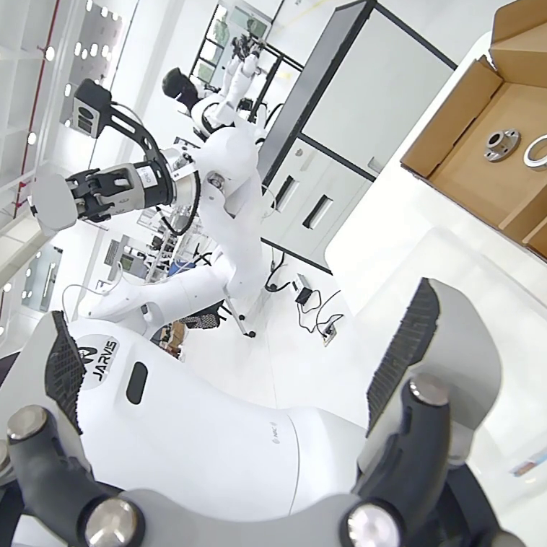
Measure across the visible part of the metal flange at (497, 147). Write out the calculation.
Physical size ≈ 5.7 cm
Opposite edges: (487, 158), (515, 130)
Size in pixels = √((515 − 487)² + (158 − 130)²) = 40 px
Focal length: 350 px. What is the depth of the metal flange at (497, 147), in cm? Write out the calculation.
Distance from the camera = focal length × physical size ÷ size in pixels = 350 × 5.7 ÷ 40 = 49.9 cm
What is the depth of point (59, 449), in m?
0.07
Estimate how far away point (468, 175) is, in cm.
57.6
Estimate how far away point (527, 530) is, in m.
0.32
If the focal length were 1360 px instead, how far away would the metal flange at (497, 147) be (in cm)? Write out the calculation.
Distance from the camera = focal length × physical size ÷ size in pixels = 1360 × 5.7 ÷ 40 = 193.8 cm
